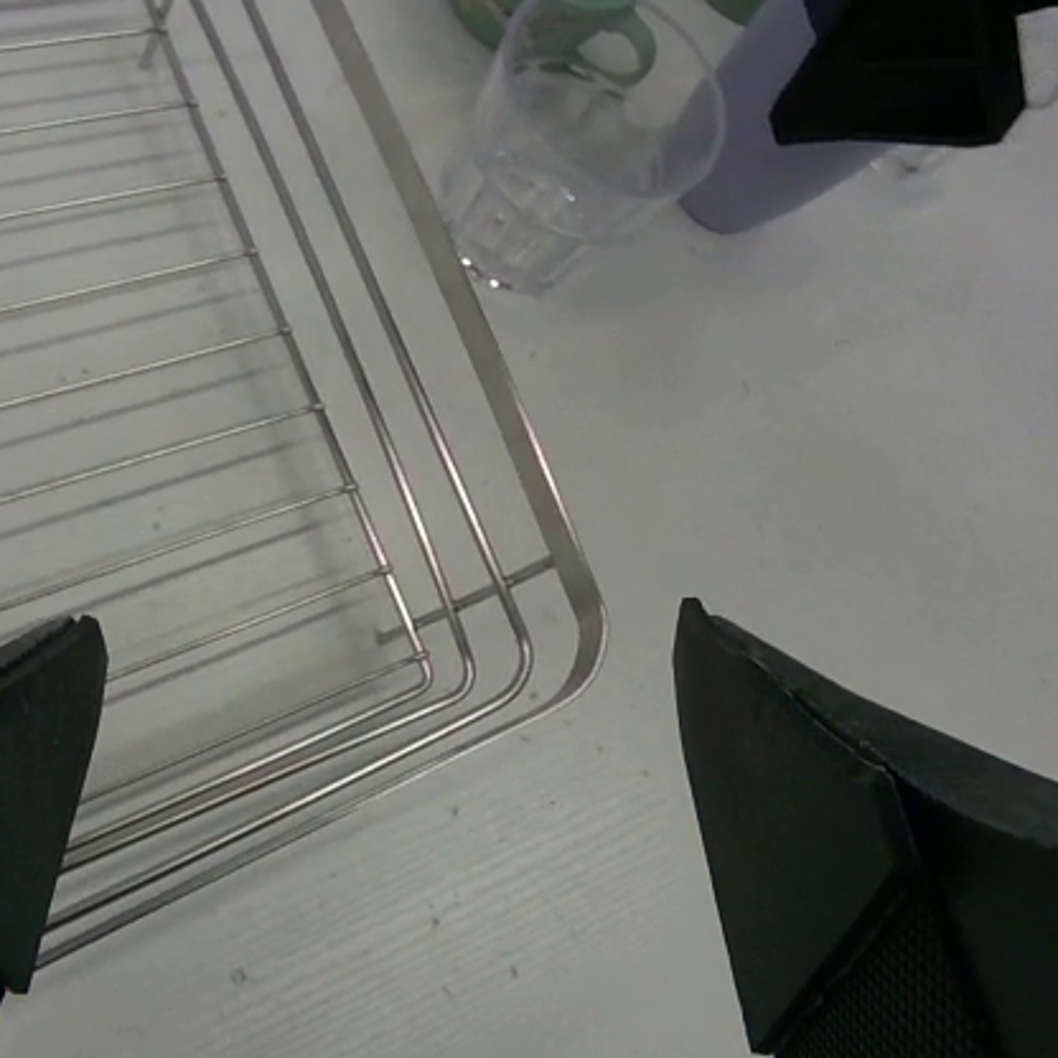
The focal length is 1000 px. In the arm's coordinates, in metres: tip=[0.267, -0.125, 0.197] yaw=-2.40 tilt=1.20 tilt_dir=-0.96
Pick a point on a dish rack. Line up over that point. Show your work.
Dish rack: pixel (36, 286)
Where the gripper would land: (216, 785)
Error right in the image ≈ -0.073 m
Error up in the image ≈ 0.163 m
Image right, in the arm's axes = (cos(yaw), sin(yaw)) = (cos(-2.40), sin(-2.40)) = (-0.737, -0.675)
Image up, in the arm's axes = (-sin(yaw), cos(yaw)) = (0.675, -0.737)
Move = error right × image right + error up × image up = -0.073 × (-0.737, -0.675) + 0.163 × (0.675, -0.737) = (0.164, -0.071) m
Goal = tip + move = (0.267, -0.125) + (0.164, -0.071) = (0.431, -0.196) m
Length of the move = √(0.164² + (-0.071)²) = 0.179 m
Lined up before the move (within 0.02 m)? 0.179 ≥ 0.02, so no
